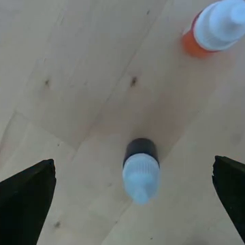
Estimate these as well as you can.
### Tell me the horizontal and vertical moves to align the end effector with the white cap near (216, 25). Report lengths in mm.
26 mm to the right, then 62 mm up

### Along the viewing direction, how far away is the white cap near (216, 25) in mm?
75 mm

